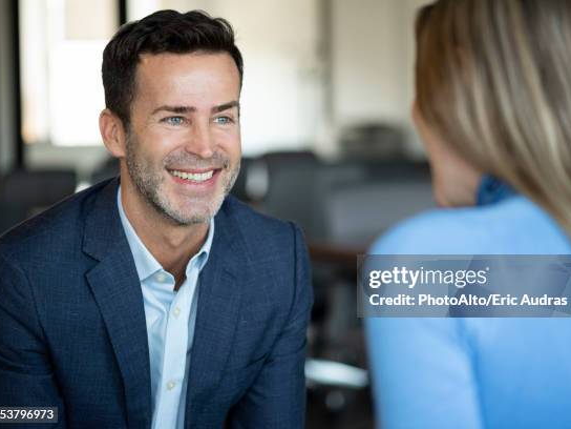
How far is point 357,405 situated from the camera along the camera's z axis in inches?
156

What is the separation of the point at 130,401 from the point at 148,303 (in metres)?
0.16

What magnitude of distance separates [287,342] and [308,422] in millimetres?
2268

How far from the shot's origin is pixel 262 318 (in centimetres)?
152

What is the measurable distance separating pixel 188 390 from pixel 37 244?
1.06ft

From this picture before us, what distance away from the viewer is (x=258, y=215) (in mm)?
1609

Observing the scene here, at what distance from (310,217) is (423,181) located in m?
0.49

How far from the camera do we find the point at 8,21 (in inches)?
260

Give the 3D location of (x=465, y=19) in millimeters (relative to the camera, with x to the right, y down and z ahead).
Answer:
(175, -189, 888)

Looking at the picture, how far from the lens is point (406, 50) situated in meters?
8.16

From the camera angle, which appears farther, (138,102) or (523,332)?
(138,102)

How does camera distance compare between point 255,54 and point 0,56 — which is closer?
point 0,56

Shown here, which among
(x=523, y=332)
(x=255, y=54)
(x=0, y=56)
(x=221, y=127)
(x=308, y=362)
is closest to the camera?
(x=523, y=332)

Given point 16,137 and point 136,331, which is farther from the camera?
point 16,137

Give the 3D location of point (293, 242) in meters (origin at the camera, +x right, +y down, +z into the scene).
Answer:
(0.01, 0.05, 1.60)

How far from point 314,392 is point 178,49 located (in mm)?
2927

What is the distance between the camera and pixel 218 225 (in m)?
1.55

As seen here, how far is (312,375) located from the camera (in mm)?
4135

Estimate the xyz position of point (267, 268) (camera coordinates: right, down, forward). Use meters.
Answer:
(-0.03, 0.09, 1.55)

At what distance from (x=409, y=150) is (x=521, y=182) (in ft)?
24.6

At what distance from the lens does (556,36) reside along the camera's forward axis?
878 millimetres

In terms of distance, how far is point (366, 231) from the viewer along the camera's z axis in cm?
351

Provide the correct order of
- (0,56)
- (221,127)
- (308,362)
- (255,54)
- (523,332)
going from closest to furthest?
(523,332), (221,127), (308,362), (0,56), (255,54)
